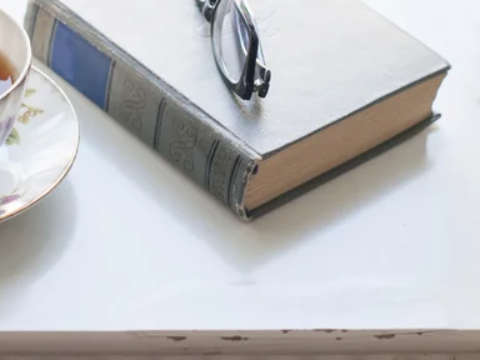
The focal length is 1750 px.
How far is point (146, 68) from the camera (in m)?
0.85
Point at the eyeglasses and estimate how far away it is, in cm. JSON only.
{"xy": [226, 9], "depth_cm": 85.9}
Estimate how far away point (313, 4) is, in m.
0.90
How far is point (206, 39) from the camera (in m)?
0.87
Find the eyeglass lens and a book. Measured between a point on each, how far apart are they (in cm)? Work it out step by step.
Eyeglass lens: pixel (230, 36), depth ~ 85.9 cm
Book: pixel (185, 88), depth ~ 83.9 cm
Offset across the image ~ 3.4 cm
Depth offset = 85.9 - 83.9 = 2.0 cm
Distance = sqrt(offset across the image**2 + depth offset**2) = sqrt(3.4**2 + 2.0**2) = 3.9 cm
